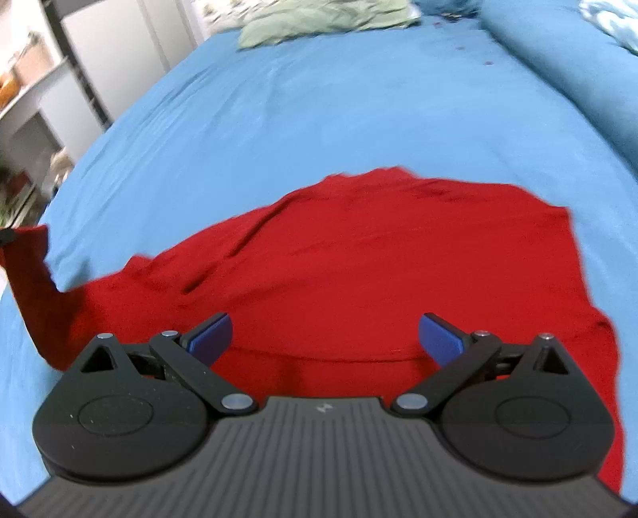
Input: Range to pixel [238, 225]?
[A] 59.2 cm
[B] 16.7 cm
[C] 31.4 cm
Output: [C] 31.4 cm
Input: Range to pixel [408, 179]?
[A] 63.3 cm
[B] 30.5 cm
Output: [B] 30.5 cm
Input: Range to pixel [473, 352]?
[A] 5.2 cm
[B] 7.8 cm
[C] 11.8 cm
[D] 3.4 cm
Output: [B] 7.8 cm
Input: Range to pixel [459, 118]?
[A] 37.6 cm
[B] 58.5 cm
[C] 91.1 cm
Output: [A] 37.6 cm
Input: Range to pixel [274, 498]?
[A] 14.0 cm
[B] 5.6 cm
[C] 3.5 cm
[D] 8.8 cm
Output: [C] 3.5 cm
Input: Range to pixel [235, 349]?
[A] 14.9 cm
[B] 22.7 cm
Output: [B] 22.7 cm
